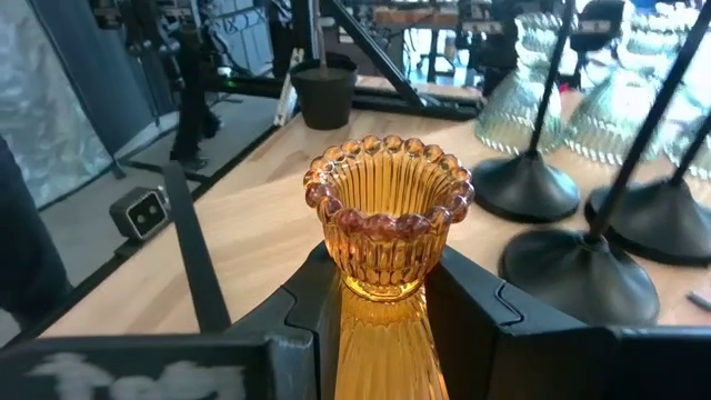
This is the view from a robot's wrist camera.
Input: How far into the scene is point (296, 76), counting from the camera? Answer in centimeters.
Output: Approximately 60.3 cm.
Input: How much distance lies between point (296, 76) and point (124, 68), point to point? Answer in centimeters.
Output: Close to 224.8 cm.
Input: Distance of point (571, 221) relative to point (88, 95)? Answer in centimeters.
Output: Looks like 255.5 cm.
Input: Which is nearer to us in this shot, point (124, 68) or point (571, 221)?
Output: Point (571, 221) is nearer the lens.
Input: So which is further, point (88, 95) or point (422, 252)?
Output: The farther one is point (88, 95).
